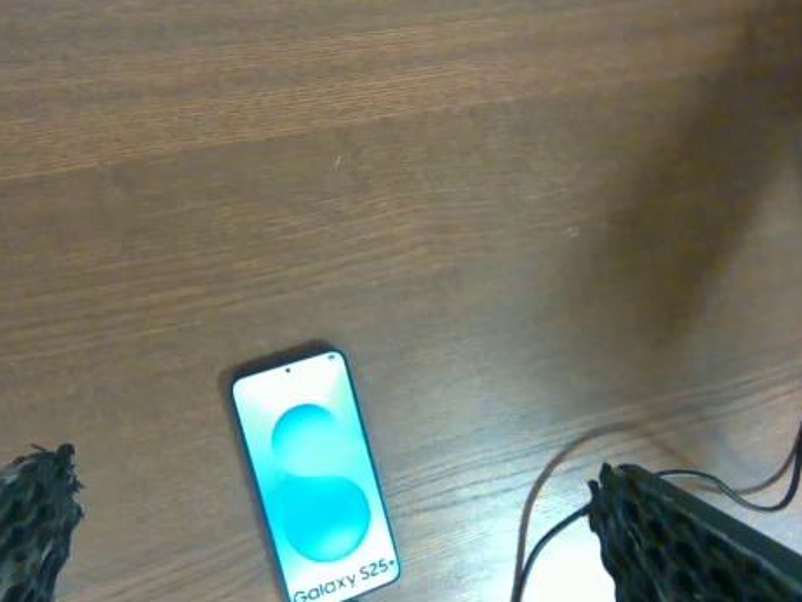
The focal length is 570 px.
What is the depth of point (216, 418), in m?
0.347
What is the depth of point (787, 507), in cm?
46.1
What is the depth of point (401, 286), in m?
0.379
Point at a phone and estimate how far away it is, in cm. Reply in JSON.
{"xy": [300, 420], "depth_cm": 35.0}
